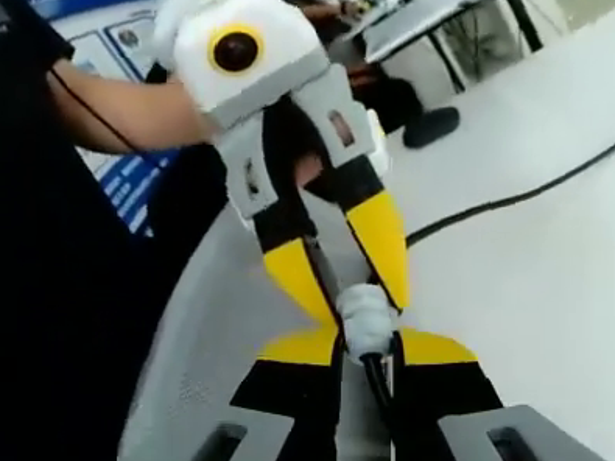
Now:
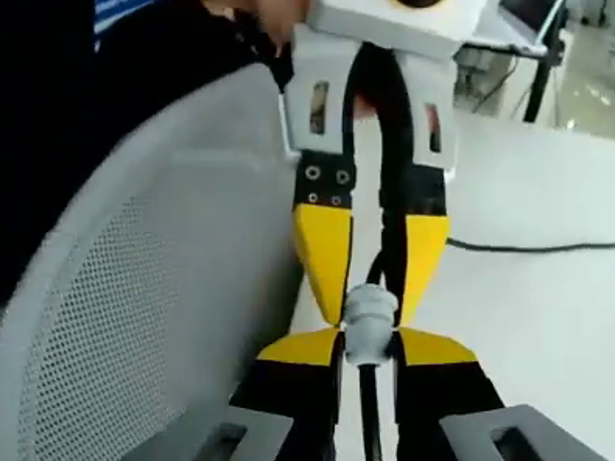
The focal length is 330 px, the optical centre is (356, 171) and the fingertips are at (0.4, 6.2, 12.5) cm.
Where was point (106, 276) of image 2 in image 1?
[203, 392]
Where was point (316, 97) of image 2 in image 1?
[249, 172]
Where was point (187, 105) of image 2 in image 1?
[213, 235]
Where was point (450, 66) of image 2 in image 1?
[333, 72]
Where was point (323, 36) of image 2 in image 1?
[233, 128]
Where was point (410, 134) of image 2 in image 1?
[325, 147]
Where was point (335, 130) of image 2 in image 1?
[266, 185]
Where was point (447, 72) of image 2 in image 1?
[333, 79]
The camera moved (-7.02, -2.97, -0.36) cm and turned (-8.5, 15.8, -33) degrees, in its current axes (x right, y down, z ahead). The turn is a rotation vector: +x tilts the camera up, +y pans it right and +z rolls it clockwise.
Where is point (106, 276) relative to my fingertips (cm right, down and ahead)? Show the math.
In image 1: (203, 392)
Lens distortion: too large to triangulate
Depth ≈ 16.6 cm
Right of the camera ≈ -16.8 cm
Down from the camera ≈ 7.1 cm
From the fingertips = (right, down, depth) − fingertips = (-16.8, 7.1, 16.6) − (0.4, 6.2, 12.5) = (-17.2, 0.9, 4.1) cm
Between the fingers? no
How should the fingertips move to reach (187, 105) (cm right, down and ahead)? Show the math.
In image 1: (213, 235)
Lens distortion: significant, but it mostly cancels in the depth
With the camera's turn undone = (213, 235) rotated by (8.5, -15.8, 33) degrees = (91, 62)
Parallax in x = 91 − 187 = -96 px
Pixels from centre = 91 − 356 = -265 px
Depth = (focal length × move right − pixels from centre × move ahead) / parallax = (330 × (-7.02) − (-265) × (-0.36)) / (-96) = (-2316.6 − 95.4) / (-96) = -2412 / (-96) = 25.1 cm
Right of the camera ≈ -14.4 cm
Down from the camera ≈ -5.7 cm
From the fingertips = (right, down, depth) − fingertips = (-14.4, -5.7, 25.1) − (0.4, 6.2, 12.5) = (-14.8, -11.9, 12.6) cm
Between the fingers? no
